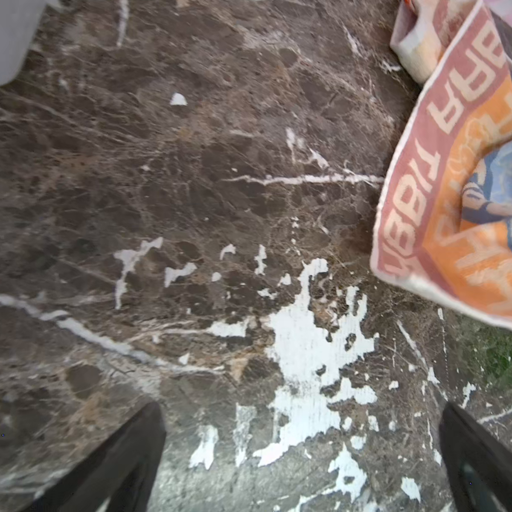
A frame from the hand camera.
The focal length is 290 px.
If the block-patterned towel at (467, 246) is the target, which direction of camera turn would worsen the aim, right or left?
left
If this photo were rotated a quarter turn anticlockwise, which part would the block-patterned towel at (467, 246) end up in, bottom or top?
top
